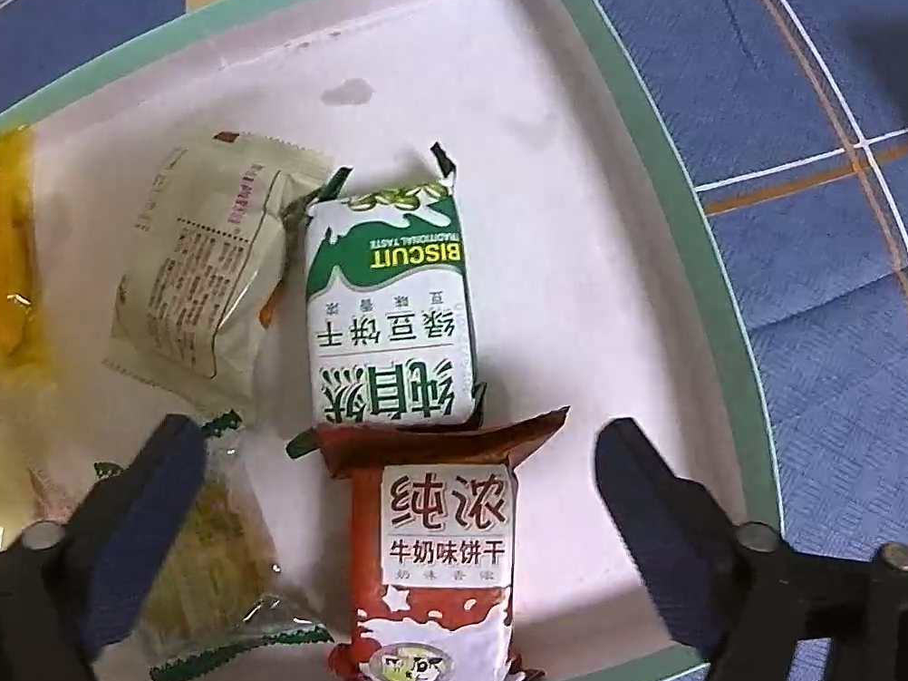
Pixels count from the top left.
**Question:** Is the green biscuit pack located at column 390, row 300's width under 17 millimetres?
(a) No
(b) Yes
**Answer:** (a)

**Question:** What size is the green biscuit pack located at column 390, row 300 along its longest edge?
(a) 59 millimetres
(b) 17 millimetres
(c) 31 millimetres
(d) 9 millimetres
**Answer:** (a)

**Question:** How far away does the red-brown milk biscuit pack located at column 430, row 563 sit from the point where this was shot?
(a) 119 millimetres
(b) 58 millimetres
**Answer:** (a)

**Question:** From where this photo was taken, how far away is the green-rimmed white tray located at column 657, row 137?
(a) 78 millimetres
(b) 136 millimetres
**Answer:** (b)

